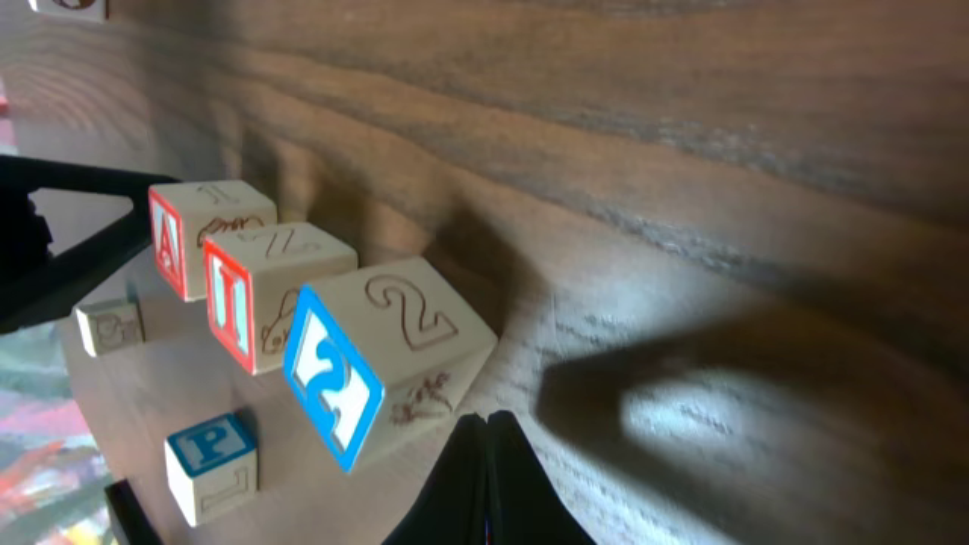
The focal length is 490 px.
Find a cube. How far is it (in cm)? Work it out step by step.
Location: (209, 451)
Endpoints: (195, 426), (231, 509)
Size in pixels = sqrt((231 - 195)**2 + (509 - 426)**2) = 90 px
Real size ~ 4.1 cm
Distance from the camera = focal length * real size / size in pixels = 490 * 4.1 / 90 = 22.3 cm
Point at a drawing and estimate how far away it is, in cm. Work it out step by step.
Location: (270, 327)
Endpoints: (269, 353), (287, 290)
Size in pixels = sqrt((287 - 269)**2 + (353 - 290)**2) = 66 px
Real size ~ 1.7 cm
Distance from the camera = focal length * real size / size in pixels = 490 * 1.7 / 66 = 12.6 cm
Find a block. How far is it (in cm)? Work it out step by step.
Location: (270, 258)
Endpoints: (217, 337), (305, 223)
Size in pixels = sqrt((305 - 217)**2 + (337 - 223)**2) = 144 px
Real size ~ 3.9 cm
Distance from the camera = focal length * real size / size in pixels = 490 * 3.9 / 144 = 13.3 cm
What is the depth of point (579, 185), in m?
0.084
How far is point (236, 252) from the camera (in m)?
0.122
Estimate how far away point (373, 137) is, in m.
0.121
